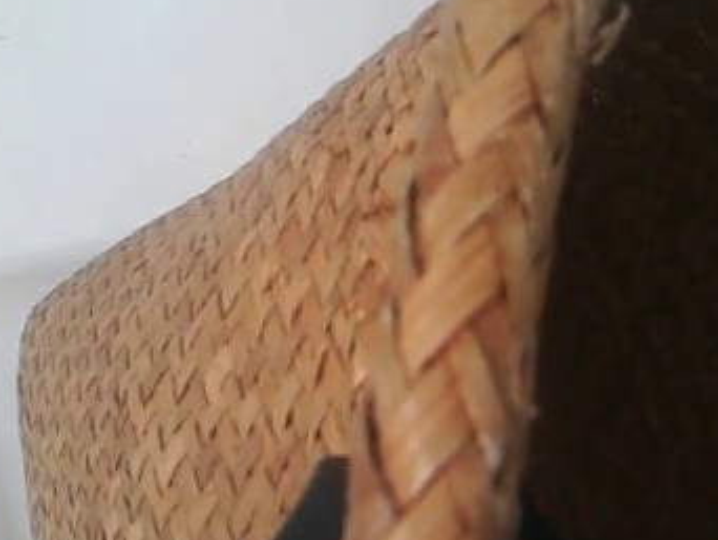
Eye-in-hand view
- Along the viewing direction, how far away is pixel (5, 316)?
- About 384 mm from the camera.
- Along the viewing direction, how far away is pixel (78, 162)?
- About 434 mm from the camera.
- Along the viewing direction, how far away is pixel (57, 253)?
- About 408 mm from the camera.
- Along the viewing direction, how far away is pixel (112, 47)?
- About 473 mm from the camera.
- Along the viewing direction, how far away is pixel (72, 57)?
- About 460 mm from the camera.
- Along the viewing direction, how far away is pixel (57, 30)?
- About 465 mm from the camera.
